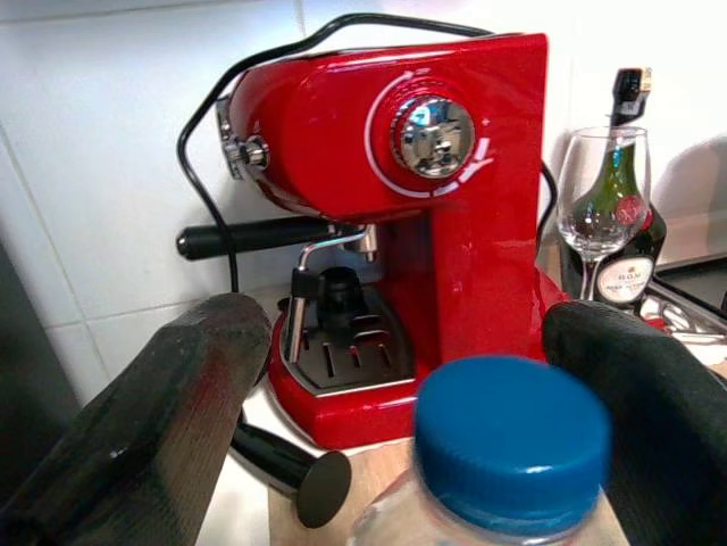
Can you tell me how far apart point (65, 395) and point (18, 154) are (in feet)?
0.89

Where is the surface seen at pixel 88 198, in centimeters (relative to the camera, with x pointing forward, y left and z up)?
(46.0, 28.2, 7.8)

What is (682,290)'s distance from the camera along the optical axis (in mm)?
497

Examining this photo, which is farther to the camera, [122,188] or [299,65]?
[122,188]

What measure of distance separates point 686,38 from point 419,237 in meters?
0.42

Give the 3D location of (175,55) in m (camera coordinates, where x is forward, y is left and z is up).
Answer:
(0.425, 0.180, 0.206)

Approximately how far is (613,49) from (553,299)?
30.0 cm

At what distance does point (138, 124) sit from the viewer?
44.2 cm

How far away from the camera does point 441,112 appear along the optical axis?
0.27 meters

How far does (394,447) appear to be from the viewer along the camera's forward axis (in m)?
0.36

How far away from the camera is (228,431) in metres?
0.08

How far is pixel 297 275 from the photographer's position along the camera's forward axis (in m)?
0.35

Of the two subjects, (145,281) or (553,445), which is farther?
(145,281)

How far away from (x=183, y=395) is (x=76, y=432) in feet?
0.04

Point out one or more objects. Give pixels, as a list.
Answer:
- glossy red espresso machine (420,215)

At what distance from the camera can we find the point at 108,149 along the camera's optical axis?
44.6 centimetres

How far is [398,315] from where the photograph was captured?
1.499 feet
